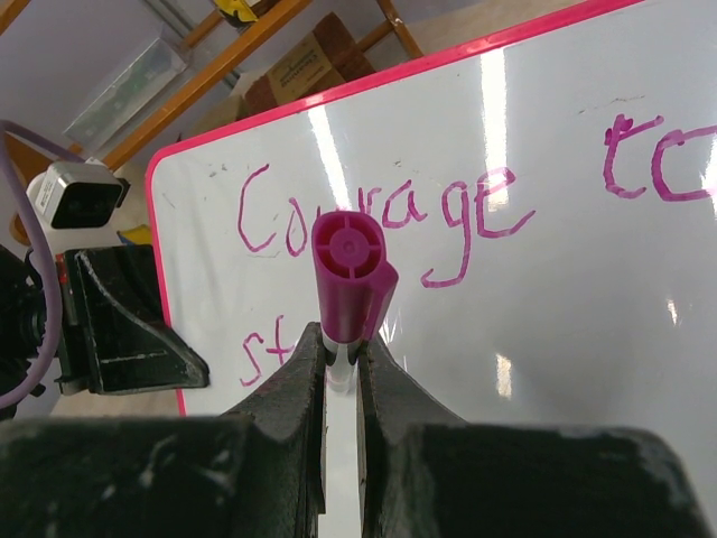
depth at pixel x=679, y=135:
0.136 meters.
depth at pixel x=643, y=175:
0.142 meters.
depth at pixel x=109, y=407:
0.532 meters.
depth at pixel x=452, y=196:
0.178 meters.
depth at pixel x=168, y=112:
0.430 meters.
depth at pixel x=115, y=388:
0.294 meters.
